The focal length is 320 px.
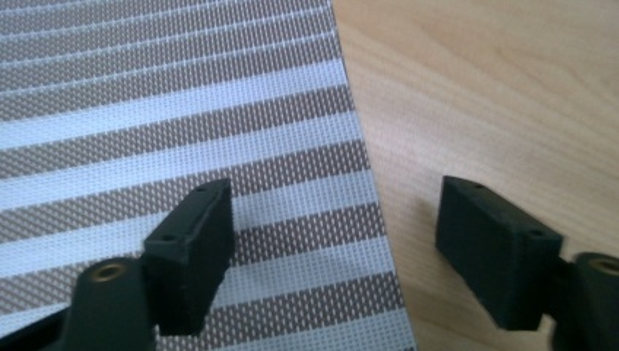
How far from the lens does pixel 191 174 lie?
115mm

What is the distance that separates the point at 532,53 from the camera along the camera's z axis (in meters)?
0.12

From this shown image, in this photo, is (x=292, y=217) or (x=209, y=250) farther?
(x=292, y=217)

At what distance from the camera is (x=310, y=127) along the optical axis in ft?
0.39

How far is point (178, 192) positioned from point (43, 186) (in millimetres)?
51

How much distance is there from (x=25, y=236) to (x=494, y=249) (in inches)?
5.71

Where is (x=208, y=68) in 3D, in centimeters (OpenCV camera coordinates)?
(-4.0, -4.3, 12.6)

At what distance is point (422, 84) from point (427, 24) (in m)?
0.03

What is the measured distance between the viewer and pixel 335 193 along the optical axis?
11.2cm

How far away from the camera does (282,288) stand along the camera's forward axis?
0.10 meters

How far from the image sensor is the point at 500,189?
112 mm

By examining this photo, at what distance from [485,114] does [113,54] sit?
5.88 inches

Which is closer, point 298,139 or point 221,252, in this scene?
point 221,252

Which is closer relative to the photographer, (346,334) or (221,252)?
(221,252)

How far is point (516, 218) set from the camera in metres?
0.07

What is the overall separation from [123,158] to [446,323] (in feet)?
0.41

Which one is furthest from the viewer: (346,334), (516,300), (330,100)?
(330,100)

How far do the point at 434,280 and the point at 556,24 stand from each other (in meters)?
0.12

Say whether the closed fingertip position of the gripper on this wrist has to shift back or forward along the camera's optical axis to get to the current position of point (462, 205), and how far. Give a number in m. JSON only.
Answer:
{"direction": "back", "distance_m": 0.034}

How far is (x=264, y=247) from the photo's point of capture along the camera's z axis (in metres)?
0.11

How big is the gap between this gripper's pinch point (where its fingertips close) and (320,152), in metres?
0.02

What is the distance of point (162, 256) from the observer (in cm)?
5.8

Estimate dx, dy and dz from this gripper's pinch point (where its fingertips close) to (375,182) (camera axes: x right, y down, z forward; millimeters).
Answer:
(15, -4, 1)

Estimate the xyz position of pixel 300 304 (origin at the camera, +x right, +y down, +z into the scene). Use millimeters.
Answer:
(-3, 42, 103)

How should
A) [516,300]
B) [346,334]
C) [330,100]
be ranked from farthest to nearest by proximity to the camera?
[330,100] → [346,334] → [516,300]

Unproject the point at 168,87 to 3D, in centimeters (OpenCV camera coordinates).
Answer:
(-5.5, -3.5, 12.4)

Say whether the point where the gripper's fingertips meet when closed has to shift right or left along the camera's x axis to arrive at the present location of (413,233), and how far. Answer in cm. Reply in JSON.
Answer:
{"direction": "right", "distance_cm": 2.7}
